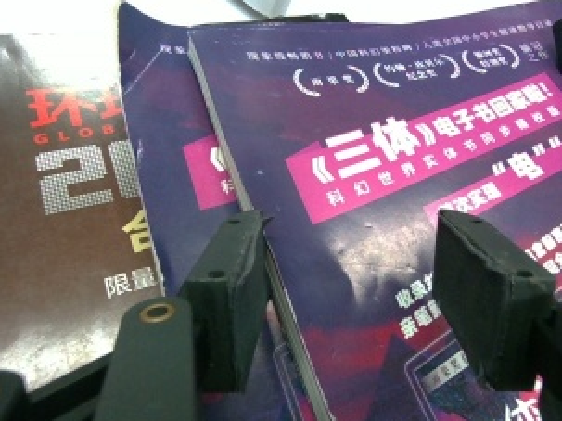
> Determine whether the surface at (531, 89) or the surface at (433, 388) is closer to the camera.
The surface at (433, 388) is the nearer one.
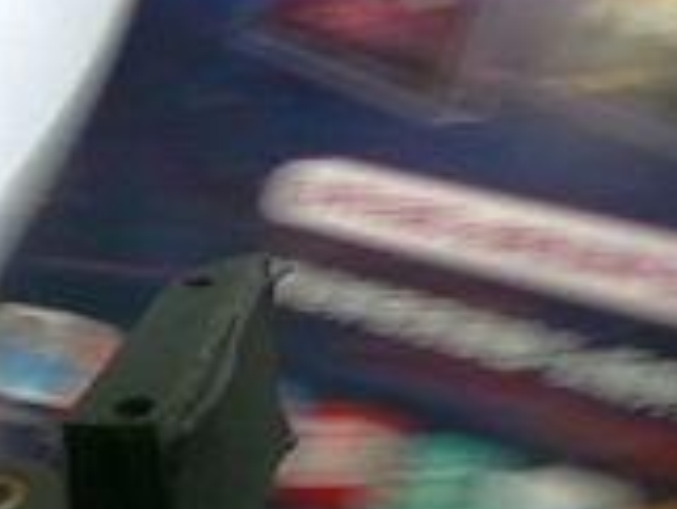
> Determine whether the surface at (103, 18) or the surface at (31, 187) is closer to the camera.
The surface at (31, 187) is the nearer one.
